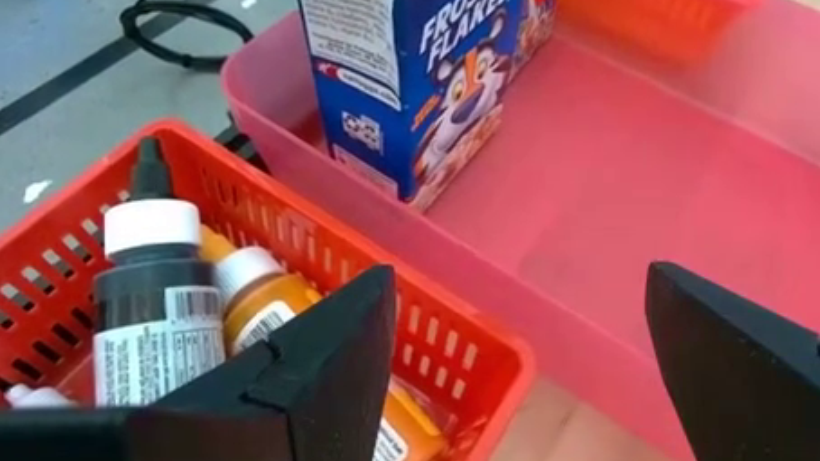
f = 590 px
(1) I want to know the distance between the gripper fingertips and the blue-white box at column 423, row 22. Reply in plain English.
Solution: Close to 0.092 m.
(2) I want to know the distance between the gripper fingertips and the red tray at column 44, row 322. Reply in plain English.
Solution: Close to 0.169 m.
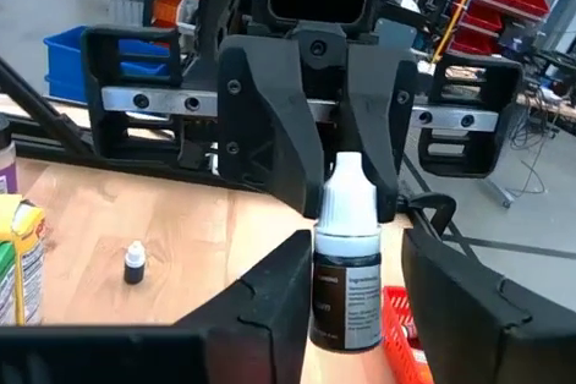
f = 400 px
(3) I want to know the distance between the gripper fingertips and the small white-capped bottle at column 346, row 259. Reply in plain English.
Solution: Close to 0.014 m.
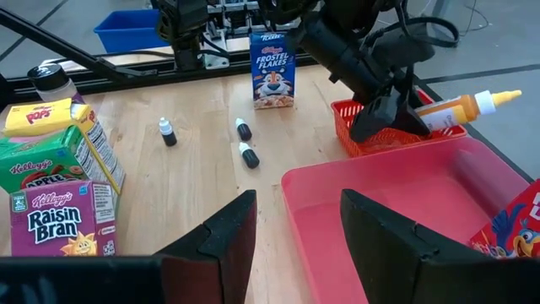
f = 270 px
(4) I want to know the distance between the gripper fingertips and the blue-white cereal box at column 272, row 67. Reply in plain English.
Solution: Close to 0.369 m.
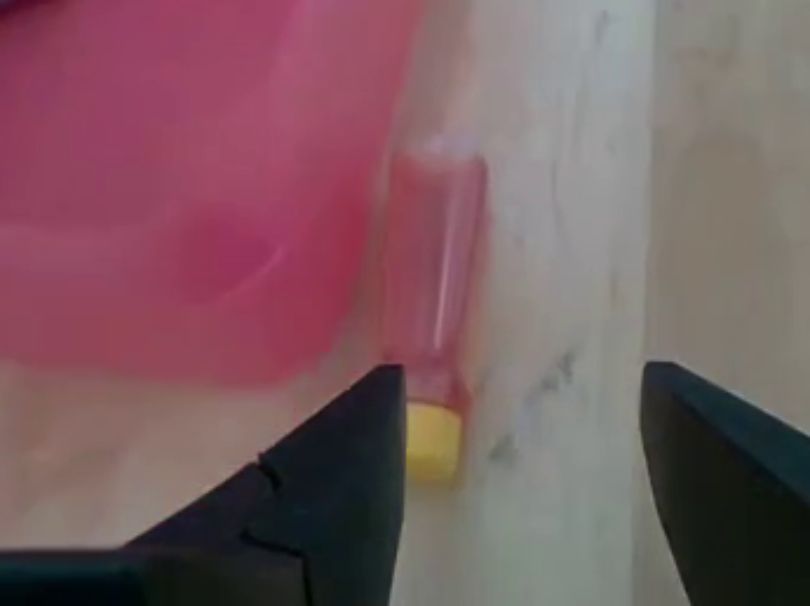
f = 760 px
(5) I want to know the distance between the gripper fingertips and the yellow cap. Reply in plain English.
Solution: Close to 0.031 m.
